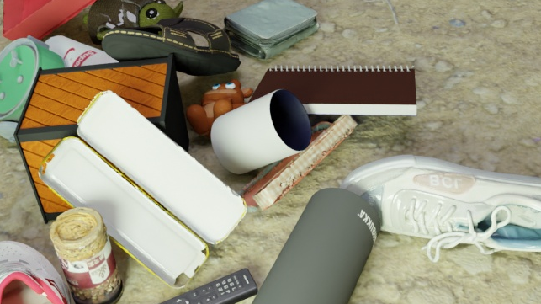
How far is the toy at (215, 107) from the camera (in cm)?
105.5
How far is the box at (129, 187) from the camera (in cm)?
84.1
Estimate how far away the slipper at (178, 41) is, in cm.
106.3
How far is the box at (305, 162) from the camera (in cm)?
95.3
